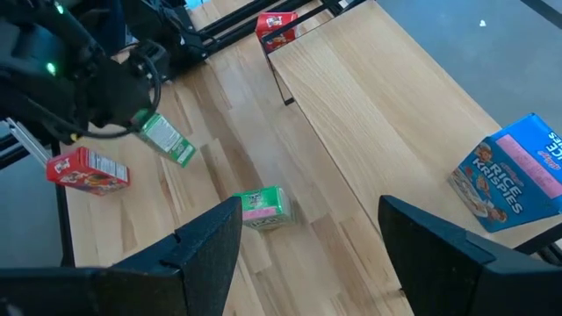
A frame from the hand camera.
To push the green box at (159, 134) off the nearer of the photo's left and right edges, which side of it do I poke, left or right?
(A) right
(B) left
A
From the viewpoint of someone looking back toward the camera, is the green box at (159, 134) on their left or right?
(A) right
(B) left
A
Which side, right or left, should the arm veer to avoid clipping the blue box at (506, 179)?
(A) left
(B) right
A
